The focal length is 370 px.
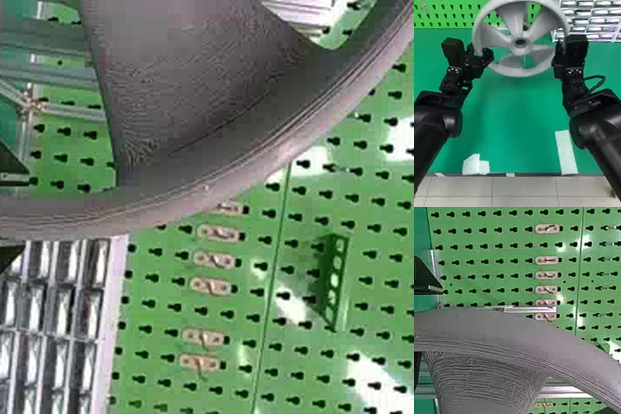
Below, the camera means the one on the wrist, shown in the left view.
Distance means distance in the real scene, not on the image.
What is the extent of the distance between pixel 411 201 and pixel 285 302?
0.990 feet

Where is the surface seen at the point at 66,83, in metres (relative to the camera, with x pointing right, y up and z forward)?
(-0.171, 0.150, 0.439)

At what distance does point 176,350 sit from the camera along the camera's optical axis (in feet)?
2.298

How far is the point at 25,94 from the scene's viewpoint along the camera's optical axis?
2.084 ft

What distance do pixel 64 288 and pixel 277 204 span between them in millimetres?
401

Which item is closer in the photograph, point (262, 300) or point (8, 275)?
point (8, 275)

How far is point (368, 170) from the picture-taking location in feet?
2.350

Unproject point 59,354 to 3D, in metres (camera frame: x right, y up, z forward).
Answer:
(-0.219, -0.219, 0.532)

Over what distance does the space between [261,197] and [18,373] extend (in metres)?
0.498

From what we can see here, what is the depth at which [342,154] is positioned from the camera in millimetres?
712

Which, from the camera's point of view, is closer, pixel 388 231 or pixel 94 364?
pixel 94 364

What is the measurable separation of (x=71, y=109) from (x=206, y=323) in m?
0.467

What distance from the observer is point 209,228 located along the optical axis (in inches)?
27.48

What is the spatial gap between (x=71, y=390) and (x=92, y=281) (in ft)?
0.553

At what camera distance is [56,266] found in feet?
1.735

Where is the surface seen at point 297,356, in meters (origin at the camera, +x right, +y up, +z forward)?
(0.170, -0.284, 0.719)

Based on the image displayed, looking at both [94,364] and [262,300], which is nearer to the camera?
[94,364]

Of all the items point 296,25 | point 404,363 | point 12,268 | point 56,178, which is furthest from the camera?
point 404,363

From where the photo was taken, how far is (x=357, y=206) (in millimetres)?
717

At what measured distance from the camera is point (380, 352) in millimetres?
730

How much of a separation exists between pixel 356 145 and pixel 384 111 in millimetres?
79

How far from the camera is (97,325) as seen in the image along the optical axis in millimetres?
531

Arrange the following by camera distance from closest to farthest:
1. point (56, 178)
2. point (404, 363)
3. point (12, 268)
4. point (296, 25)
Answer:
point (296, 25) < point (12, 268) < point (56, 178) < point (404, 363)
